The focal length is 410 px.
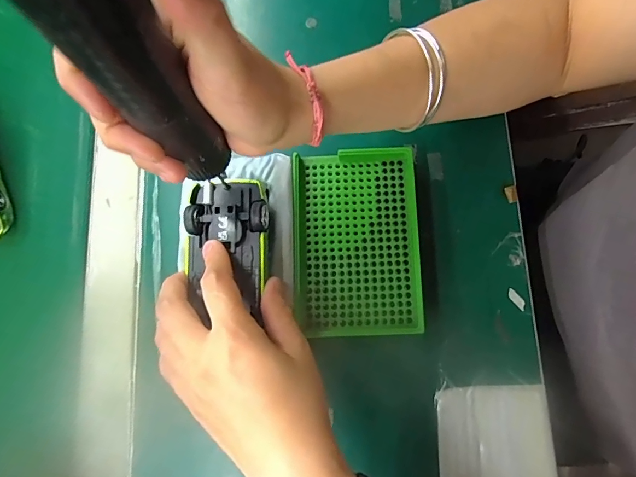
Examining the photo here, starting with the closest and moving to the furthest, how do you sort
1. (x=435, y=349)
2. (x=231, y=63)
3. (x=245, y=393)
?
1. (x=231, y=63)
2. (x=245, y=393)
3. (x=435, y=349)

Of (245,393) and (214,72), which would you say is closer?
(214,72)

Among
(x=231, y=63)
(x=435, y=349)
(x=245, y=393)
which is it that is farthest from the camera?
(x=435, y=349)

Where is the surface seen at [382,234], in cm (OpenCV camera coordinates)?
(4.9, -0.3, 30.6)

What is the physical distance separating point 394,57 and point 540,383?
246 mm

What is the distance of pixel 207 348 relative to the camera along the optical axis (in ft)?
0.738

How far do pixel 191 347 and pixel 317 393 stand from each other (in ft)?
0.239

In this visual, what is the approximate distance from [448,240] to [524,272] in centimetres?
6.1

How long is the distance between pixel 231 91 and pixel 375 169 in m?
0.167

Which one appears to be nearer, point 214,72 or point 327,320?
point 214,72

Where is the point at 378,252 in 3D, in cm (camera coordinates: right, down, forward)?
(4.6, 1.0, 30.4)

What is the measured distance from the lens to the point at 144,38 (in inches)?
5.93

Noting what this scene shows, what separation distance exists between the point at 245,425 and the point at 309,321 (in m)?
0.097

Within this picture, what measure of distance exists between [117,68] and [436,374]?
0.267m

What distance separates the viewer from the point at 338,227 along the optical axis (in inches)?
12.28

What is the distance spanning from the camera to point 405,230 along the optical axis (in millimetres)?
305

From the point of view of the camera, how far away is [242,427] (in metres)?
0.218

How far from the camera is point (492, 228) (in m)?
0.312

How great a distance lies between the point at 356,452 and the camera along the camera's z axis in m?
0.309

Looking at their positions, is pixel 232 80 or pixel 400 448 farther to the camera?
pixel 400 448

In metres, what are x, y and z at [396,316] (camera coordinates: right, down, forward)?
(0.058, 0.057, 0.293)

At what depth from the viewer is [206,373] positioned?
0.223 m

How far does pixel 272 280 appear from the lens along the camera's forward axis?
0.903 feet
